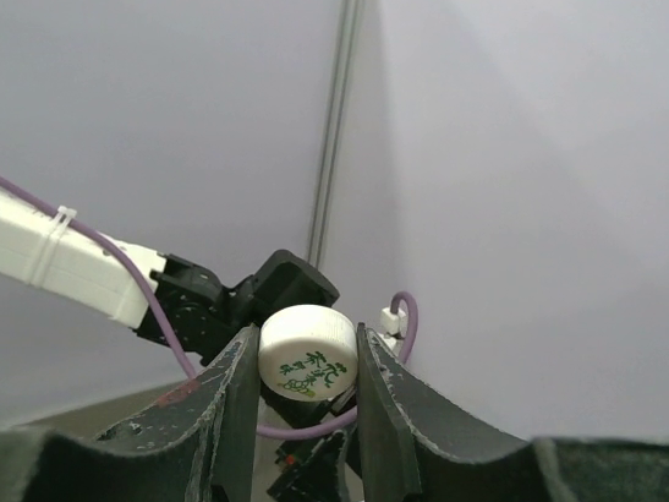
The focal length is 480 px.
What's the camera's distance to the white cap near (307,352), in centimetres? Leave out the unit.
12.8
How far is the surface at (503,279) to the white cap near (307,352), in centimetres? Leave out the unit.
71.2
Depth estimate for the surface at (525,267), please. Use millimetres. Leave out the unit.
754
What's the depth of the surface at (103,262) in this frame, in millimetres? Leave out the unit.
389
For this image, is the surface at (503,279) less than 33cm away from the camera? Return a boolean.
False
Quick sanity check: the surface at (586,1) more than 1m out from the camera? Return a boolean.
False
